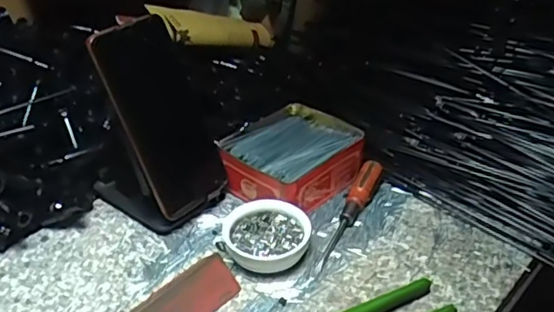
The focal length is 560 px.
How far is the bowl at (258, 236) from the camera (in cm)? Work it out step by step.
Edge pixels: (217, 240), (309, 239)
Physical size across the view ≈ 7.8 cm
Apparent size = sqrt((309 - 217)^2 + (240 - 239)^2) = 92 px
Distance = focal length * physical size / apparent size = 560 * 7.8 / 92 = 47.5 cm
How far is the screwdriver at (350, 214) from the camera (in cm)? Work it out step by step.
Edge pixels: (375, 161), (320, 272)
Physical size across the view ≈ 11.3 cm
Apparent size = sqrt((375 - 320)^2 + (272 - 161)^2) = 124 px
Distance = focal length * physical size / apparent size = 560 * 11.3 / 124 = 51.0 cm
